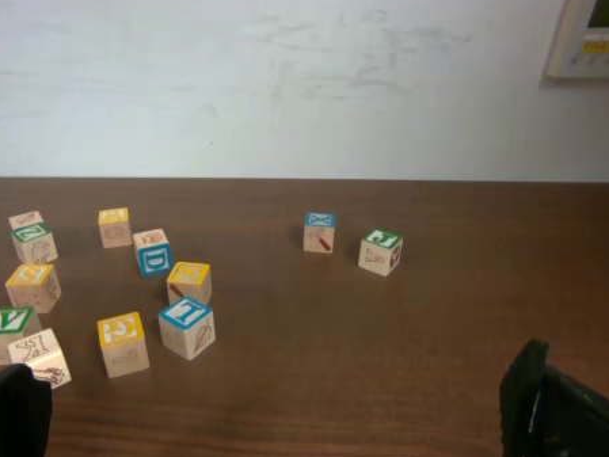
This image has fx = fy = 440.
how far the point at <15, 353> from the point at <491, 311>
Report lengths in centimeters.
37.8
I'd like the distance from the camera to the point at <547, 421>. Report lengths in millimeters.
84
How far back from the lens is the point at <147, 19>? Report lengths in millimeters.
523
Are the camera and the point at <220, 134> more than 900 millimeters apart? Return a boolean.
False
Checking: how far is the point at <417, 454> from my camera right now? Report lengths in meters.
0.273
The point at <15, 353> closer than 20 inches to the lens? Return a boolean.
True
